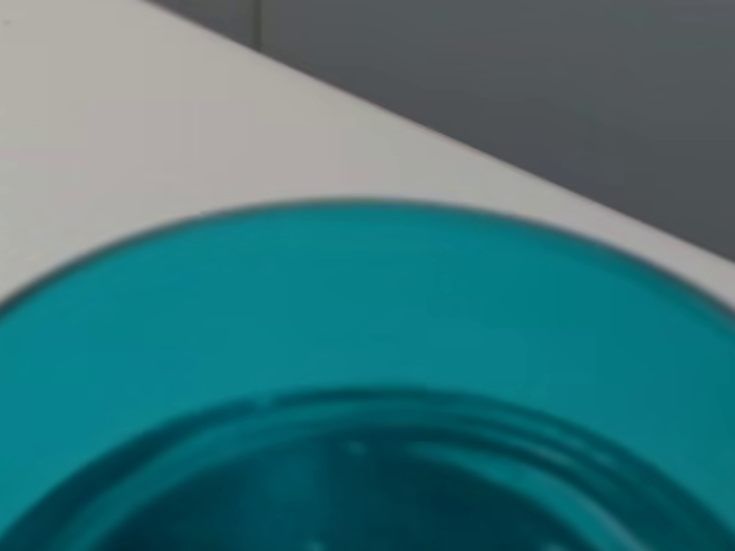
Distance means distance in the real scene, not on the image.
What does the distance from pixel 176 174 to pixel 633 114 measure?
0.205 m

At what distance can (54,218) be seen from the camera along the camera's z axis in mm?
283

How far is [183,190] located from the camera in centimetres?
29.5

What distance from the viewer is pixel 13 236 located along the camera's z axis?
10.91 inches

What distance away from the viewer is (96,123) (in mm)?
318

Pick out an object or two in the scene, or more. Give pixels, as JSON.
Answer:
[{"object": "cup", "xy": [351, 459]}]

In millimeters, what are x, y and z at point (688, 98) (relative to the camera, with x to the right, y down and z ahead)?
(119, -66, 411)

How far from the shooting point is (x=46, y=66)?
343mm

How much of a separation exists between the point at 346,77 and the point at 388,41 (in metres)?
0.032

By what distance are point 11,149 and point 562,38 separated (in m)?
0.221

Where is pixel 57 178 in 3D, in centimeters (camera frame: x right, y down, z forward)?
(-8.6, -2.7, 29.7)

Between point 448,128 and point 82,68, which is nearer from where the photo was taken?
point 82,68

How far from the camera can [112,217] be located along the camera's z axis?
285mm

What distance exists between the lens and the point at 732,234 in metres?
0.437

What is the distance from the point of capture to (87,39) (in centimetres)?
35.8

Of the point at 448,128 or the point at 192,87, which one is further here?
the point at 448,128

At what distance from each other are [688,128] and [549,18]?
6.7 centimetres
